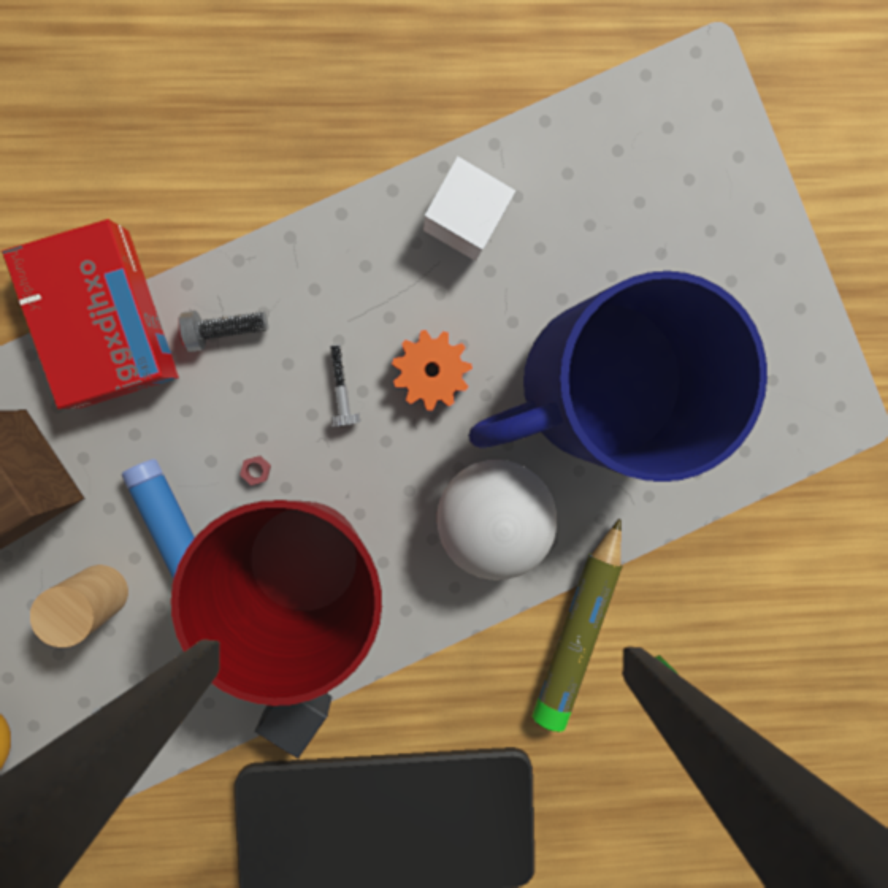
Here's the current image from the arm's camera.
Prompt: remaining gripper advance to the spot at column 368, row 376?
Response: To be level with the spot at column 368, row 376, the gripper must still advance 216 millimeters.

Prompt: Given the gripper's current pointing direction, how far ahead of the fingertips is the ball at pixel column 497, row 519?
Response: For the fingertips to be even with the ball at pixel column 497, row 519, the arm must advance 164 millimeters.

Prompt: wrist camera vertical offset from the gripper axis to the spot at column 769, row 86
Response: In the wrist camera image, the vertical offset of the spot at column 769, row 86 from the gripper's pointing line is 216 millimeters up.

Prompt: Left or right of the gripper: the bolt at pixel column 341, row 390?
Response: Relative to my fingers, the bolt at pixel column 341, row 390 is on my left.

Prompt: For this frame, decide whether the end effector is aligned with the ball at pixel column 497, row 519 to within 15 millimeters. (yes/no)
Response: No.

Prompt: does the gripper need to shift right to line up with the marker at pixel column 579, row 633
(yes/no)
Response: Yes.

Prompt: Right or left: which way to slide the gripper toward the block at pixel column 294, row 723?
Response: The block at pixel column 294, row 723 lies to the gripper's left.

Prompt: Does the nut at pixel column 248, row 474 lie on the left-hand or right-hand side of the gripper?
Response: The nut at pixel column 248, row 474 is positioned to the gripper's left.

